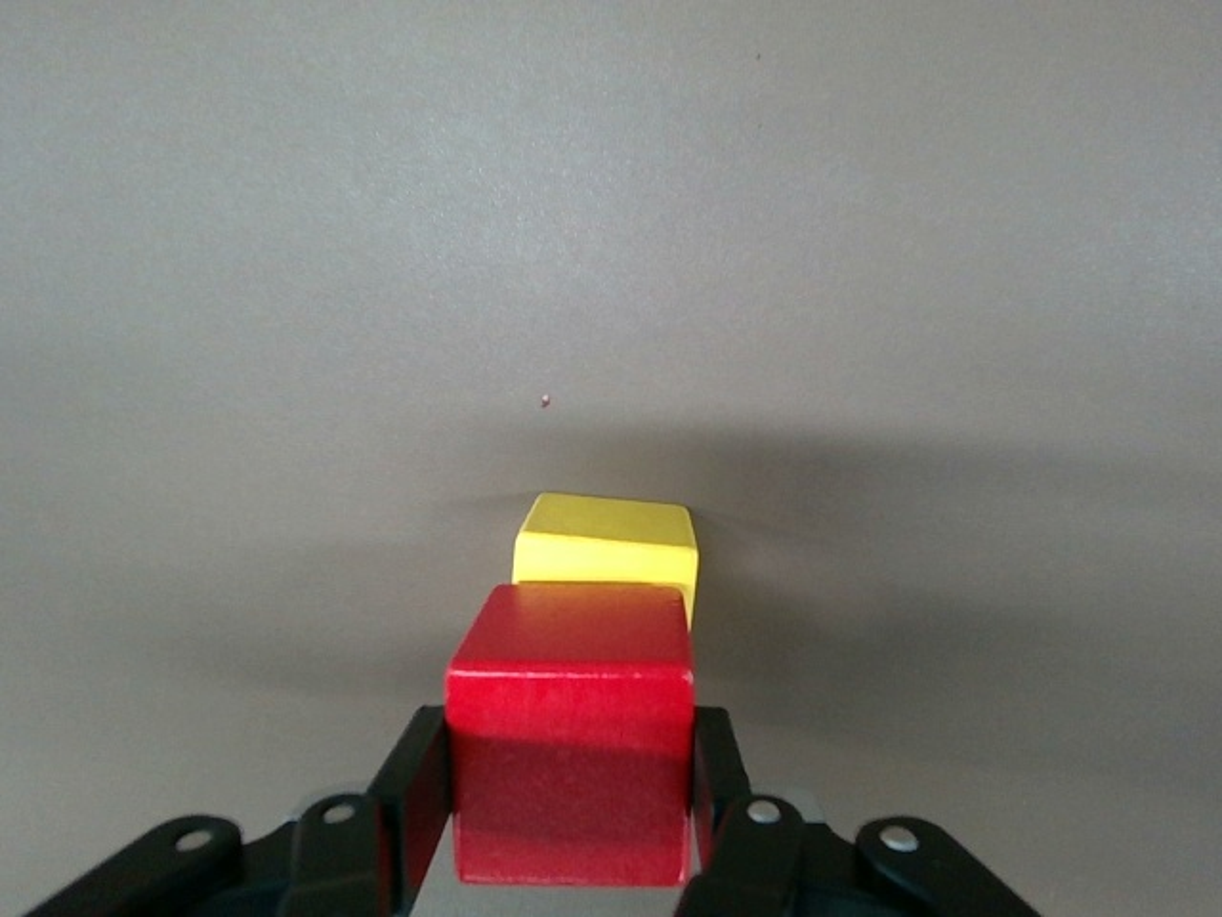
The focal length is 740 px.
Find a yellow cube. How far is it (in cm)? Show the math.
Position in the image: (608, 551)
Opposite edges: (521, 524), (697, 569)
Span in pixels = sqrt((697 - 521)^2 + (569 - 524)^2) = 182 px
Physical span ≈ 5.0 cm
Distance = focal length * physical span / span in pixels = 740 * 5.0 / 182 = 20.3 cm
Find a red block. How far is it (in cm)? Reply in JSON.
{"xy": [571, 738], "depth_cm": 14.5}
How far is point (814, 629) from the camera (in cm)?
25.1
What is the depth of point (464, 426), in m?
0.239
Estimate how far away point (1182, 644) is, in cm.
25.0
